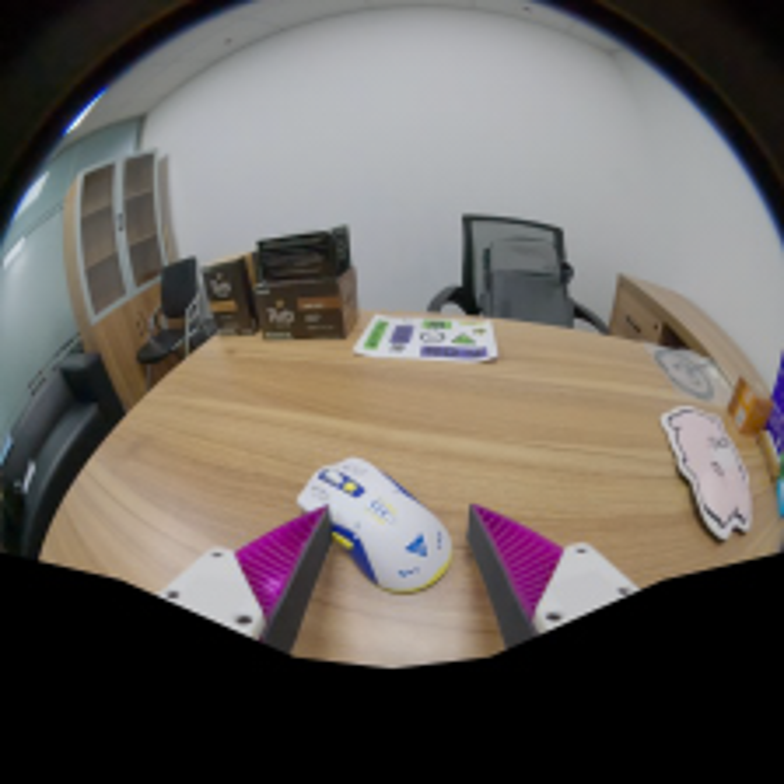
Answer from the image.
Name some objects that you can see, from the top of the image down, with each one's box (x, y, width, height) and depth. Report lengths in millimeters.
1. black chair: [427, 214, 182, 118], 946 mm
2. black box: [256, 228, 94, 52], 393 mm
3. brown cardboard box: [203, 252, 56, 84], 447 mm
4. black chair: [136, 256, 70, 132], 1560 mm
5. brown cardboard box: [256, 266, 101, 74], 442 mm
6. white sticker sheet: [354, 315, 143, 49], 450 mm
7. white computer mouse: [298, 458, 154, 134], 170 mm

